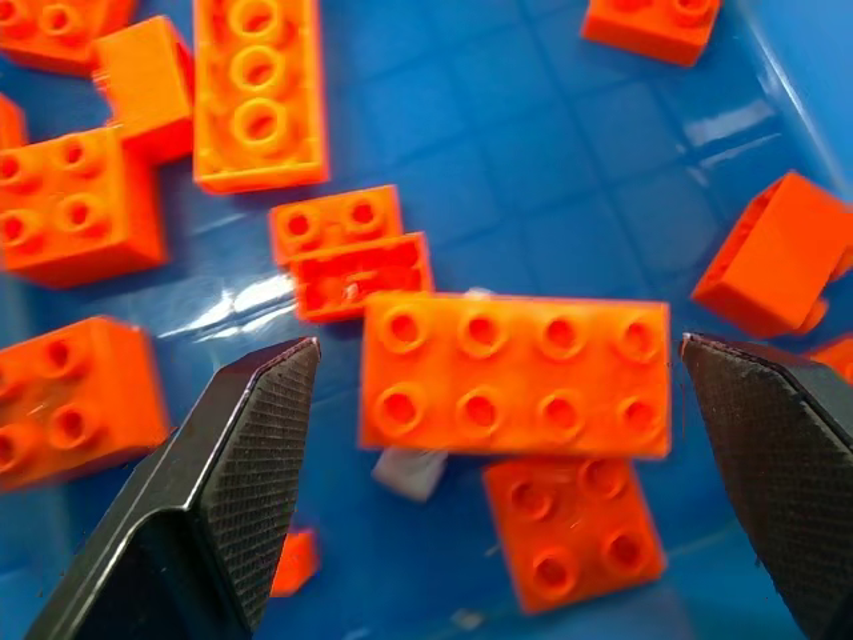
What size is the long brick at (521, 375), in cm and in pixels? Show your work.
Actual size: about 6.1 cm
Edge pixels: (361, 369), (670, 382)
Size in the image = sqrt((670 - 361)^2 + (382 - 369)^2) = 309 px
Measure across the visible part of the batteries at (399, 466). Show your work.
Actual size: about 1.4 cm
Edge pixels: (378, 459), (439, 479)
Size in the image = sqrt((439 - 378)^2 + (479 - 459)^2) = 64 px
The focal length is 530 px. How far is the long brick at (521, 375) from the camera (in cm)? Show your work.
Depth = focal length * actual size / size in the image = 530 * 6.1 / 309 = 10.5 cm
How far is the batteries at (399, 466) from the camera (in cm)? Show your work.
Depth = focal length * actual size / size in the image = 530 * 1.4 / 64 = 11.6 cm
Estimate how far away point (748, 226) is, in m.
0.121
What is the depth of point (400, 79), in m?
0.147
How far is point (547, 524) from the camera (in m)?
0.108
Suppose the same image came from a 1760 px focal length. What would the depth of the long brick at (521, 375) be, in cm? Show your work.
Depth = focal length * actual size / size in the image = 1760 * 6.1 / 309 = 34.7 cm
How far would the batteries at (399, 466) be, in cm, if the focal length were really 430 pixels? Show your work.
Depth = focal length * actual size / size in the image = 430 * 1.4 / 64 = 9.4 cm
